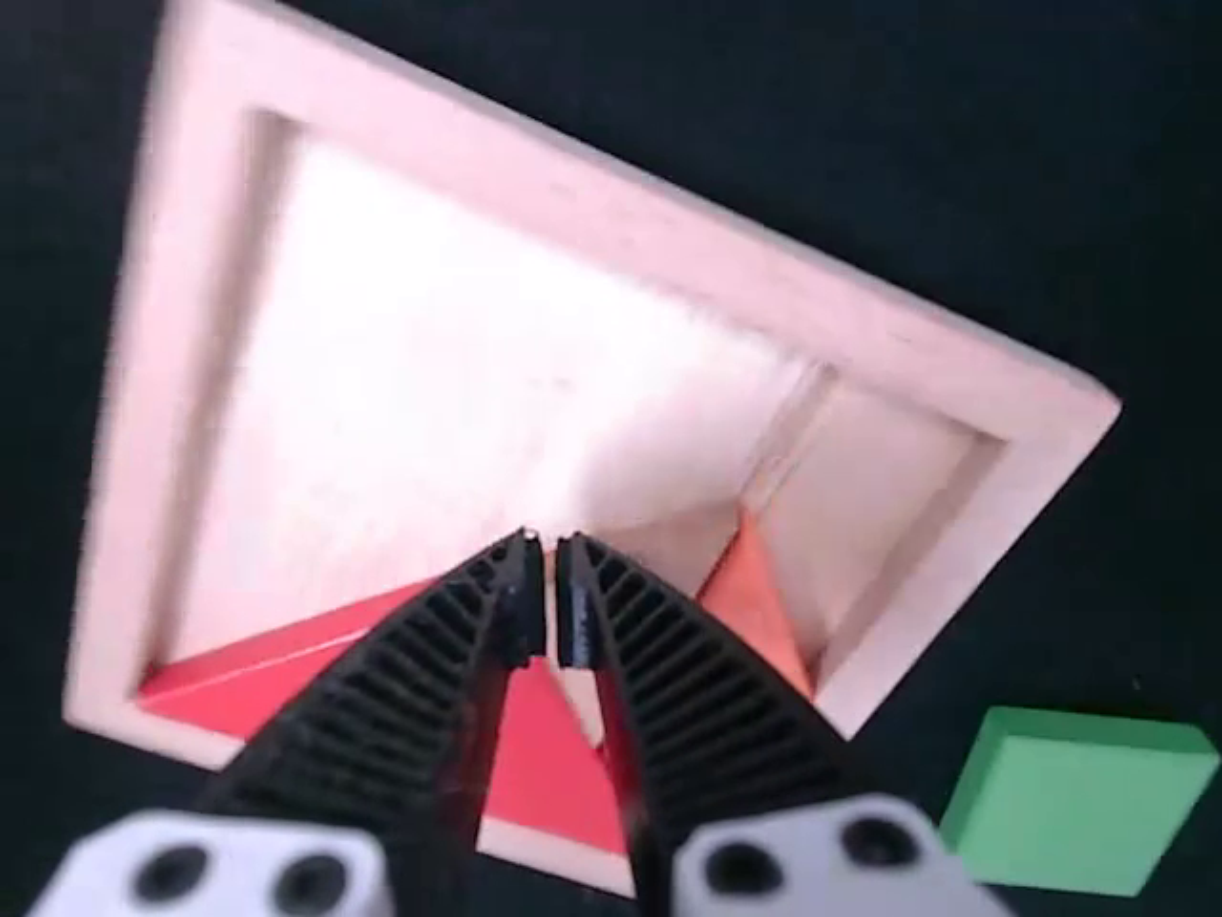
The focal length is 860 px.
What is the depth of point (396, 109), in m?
0.105
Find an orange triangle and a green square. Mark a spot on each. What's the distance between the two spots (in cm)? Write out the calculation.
Orange triangle: pixel (755, 598), depth ≈ 13.3 cm
Green square: pixel (1079, 791), depth ≈ 15.0 cm
Offset across the image ≈ 6.9 cm
Depth offset = 15.0 - 13.3 = 1.7 cm
Distance = √(offset across the image² + depth offset²) = √(6.9² + 1.7²) = 7.1 cm
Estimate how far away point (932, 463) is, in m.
0.127
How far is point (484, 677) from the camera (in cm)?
10.4
